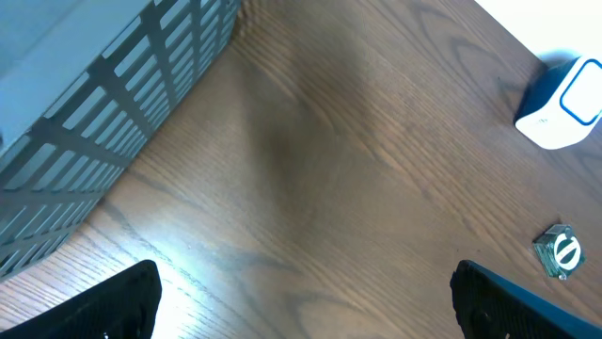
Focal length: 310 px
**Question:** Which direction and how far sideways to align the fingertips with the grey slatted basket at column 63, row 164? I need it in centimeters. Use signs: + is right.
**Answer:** -14.5

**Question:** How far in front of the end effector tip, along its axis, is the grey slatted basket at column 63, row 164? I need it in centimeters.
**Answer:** 9.6

